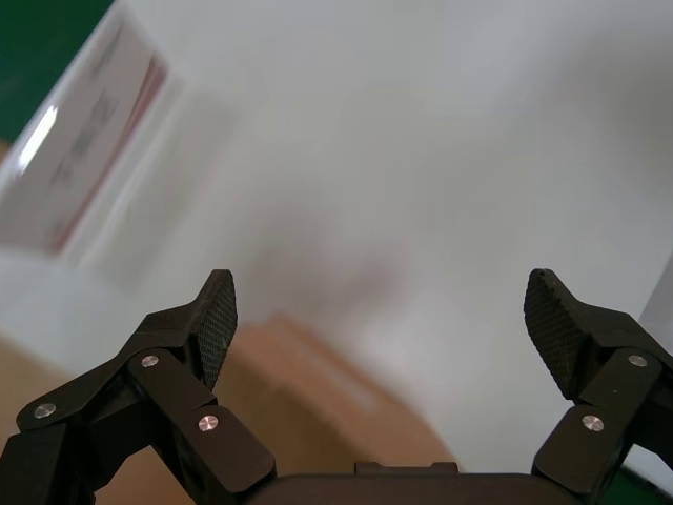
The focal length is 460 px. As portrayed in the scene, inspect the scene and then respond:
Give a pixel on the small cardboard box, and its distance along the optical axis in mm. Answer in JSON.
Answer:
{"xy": [319, 379], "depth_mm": 378}

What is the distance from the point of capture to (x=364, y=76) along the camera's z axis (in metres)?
0.38

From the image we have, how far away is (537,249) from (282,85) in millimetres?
265

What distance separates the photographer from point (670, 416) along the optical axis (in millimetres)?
96

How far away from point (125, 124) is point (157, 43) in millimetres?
68

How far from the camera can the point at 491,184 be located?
398 mm

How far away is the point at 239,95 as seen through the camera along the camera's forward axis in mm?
365

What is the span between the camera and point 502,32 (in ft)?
1.30

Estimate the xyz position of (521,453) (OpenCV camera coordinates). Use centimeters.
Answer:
(16.9, 18.5, 41.2)

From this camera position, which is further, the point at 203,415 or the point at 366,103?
the point at 366,103

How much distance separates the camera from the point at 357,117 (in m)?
0.38

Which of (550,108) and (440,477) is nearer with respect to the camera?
(440,477)

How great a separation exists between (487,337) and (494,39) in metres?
0.26

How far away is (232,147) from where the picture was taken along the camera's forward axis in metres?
0.36

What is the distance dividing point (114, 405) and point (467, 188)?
34.9 cm

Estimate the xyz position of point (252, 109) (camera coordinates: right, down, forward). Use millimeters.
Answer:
(-67, -114, 367)

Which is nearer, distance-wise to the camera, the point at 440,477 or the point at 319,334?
the point at 440,477

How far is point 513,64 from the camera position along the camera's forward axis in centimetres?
39.9
